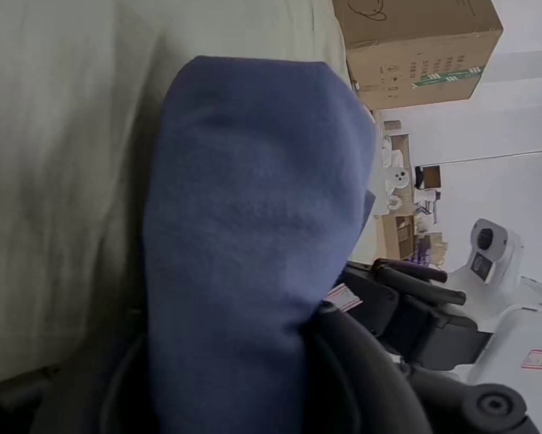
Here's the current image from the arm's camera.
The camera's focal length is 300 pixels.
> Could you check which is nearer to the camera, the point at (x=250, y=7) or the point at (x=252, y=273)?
the point at (x=252, y=273)
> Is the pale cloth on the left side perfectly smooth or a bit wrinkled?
The pale cloth is a bit wrinkled.
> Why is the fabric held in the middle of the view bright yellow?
It isn't yellow; it's blue.
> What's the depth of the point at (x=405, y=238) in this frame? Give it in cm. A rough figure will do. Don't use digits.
one hundred ninety-two centimetres
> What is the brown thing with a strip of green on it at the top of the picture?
It is a cardboard box.
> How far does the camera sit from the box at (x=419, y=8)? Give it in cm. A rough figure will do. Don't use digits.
sixty-six centimetres
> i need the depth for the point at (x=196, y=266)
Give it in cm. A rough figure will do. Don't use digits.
seven centimetres
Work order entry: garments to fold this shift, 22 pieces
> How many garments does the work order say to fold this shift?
The work order says to fold 22 pieces.
